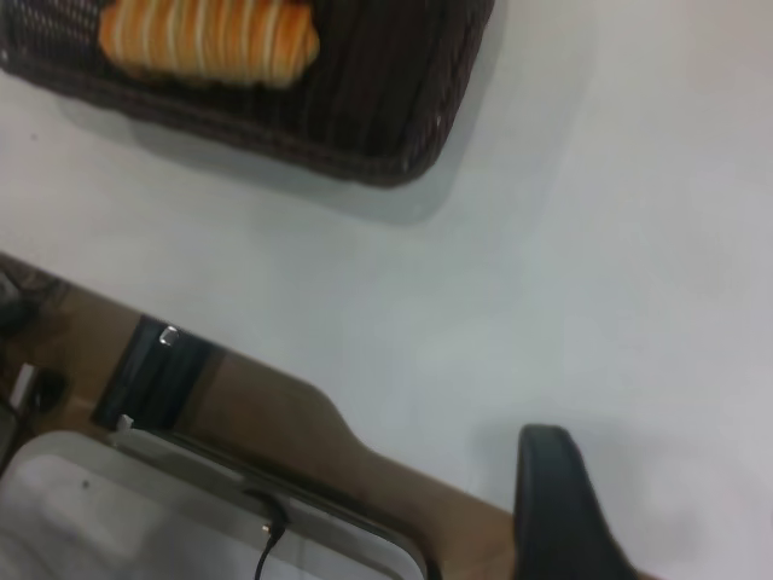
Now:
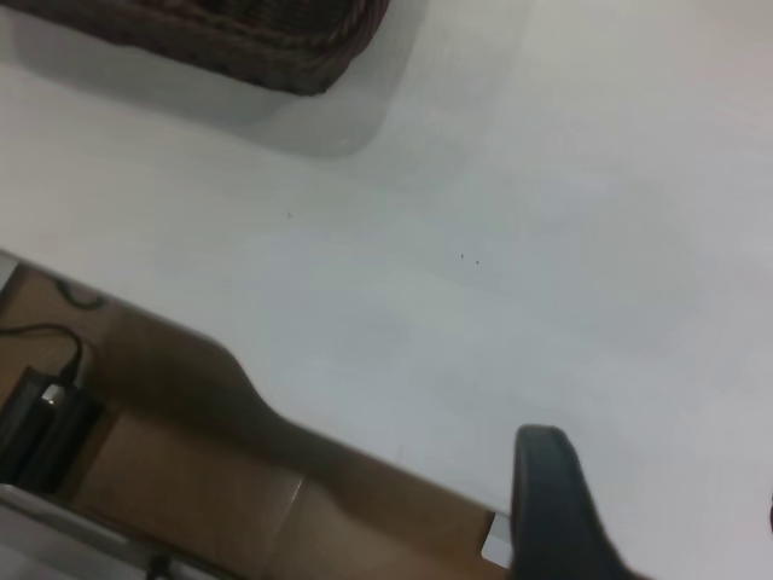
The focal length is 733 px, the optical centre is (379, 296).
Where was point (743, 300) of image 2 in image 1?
out of view
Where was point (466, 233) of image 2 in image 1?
[525, 293]
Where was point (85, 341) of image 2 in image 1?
hidden
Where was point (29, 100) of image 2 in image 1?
[150, 179]
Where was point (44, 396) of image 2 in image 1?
[160, 339]
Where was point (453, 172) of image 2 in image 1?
[514, 235]
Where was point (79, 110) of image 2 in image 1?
[192, 187]
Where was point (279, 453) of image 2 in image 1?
hidden
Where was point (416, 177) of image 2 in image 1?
[480, 240]
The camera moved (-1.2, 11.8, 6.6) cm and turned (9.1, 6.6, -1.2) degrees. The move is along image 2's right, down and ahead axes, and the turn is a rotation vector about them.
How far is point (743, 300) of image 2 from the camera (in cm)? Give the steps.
Match in image 1: out of view, so can't triangulate
Estimated depth ≈ 43.0 cm
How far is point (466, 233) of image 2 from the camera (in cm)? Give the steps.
Match in image 1: (525, 293)
Lens distortion: small
Without the rotation = (525, 293) rotated by (-9.1, -6.6, 1.2) degrees = (439, 412)
Parallax in y = 412 - 233 = 179 px
Pixels from centre = 412 - 296 = 116 px
Depth = (focal length · move down - pixels from centre · move ahead) / parallax = (733 · 11.8 - 116 · 6.6) / 179 = (8649.4 - 765.6) / 179 = 7883.8 / 179 = 44.0 cm
